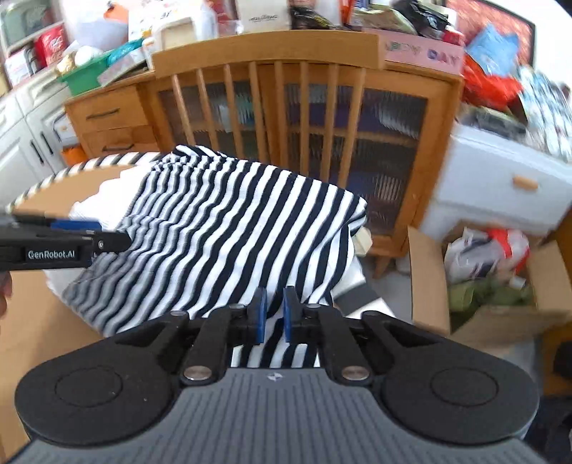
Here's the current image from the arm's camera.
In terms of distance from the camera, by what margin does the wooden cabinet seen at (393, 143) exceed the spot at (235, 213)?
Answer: Along the optical axis, the wooden cabinet seen at (393, 143) is offset behind the spot at (235, 213) by 368 millimeters.
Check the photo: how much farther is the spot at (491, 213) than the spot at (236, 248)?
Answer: From the camera, the spot at (491, 213) is more distant than the spot at (236, 248) by 411 millimeters.
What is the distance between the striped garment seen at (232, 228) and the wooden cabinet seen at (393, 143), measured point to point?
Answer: The vector from the striped garment seen at (232, 228) to the wooden cabinet seen at (393, 143) has a length of 541 millimeters.
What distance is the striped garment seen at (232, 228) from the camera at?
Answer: From where the picture was taken, the striped garment seen at (232, 228) is about 208 millimeters away.
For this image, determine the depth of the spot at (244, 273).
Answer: The spot at (244, 273) sits 184 millimeters from the camera.
